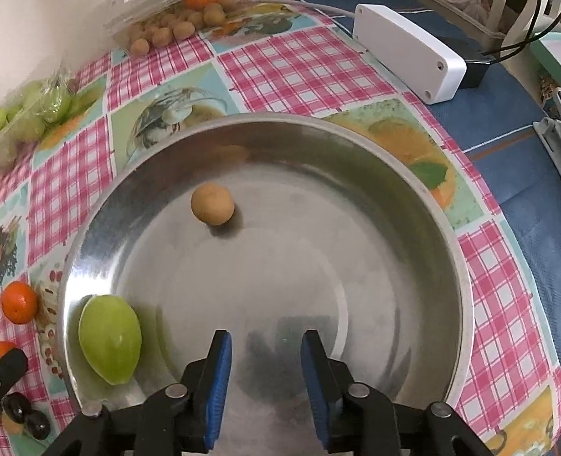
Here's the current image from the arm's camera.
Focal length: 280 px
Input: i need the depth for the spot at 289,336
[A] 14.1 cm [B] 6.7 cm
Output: A
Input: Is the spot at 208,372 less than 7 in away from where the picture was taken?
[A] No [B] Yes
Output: B
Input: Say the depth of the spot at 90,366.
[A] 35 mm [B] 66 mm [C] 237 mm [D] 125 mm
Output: D
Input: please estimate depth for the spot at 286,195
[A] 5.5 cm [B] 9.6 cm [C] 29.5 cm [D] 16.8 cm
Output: D
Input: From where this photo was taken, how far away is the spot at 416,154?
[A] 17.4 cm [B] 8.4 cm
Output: A
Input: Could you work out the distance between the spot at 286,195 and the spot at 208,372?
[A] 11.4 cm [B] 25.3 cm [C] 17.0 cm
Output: A
